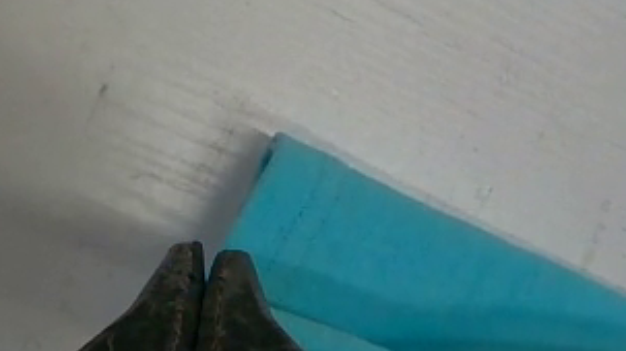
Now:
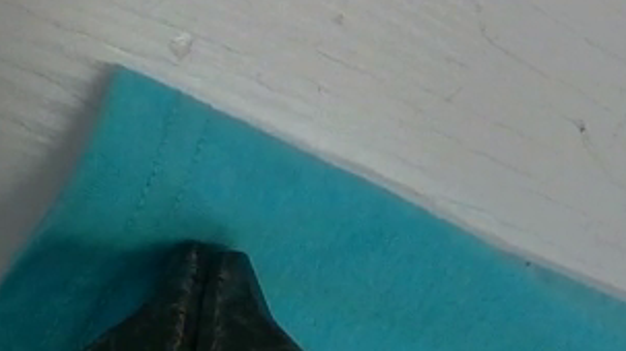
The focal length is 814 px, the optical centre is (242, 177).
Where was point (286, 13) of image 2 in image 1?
out of view
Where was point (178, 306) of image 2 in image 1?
on the gripper
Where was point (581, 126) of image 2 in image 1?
out of view
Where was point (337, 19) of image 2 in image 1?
out of view
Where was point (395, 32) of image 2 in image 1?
out of view
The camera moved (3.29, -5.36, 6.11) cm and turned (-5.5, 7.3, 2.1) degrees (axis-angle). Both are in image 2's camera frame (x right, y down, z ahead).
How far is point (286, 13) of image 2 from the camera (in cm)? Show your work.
Same point in image 1: out of view, so can't triangulate
Estimated depth: about 15.5 cm
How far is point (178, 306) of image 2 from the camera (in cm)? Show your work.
Same point in image 1: it moves with the camera, so can't triangulate
Estimated depth: about 11.2 cm
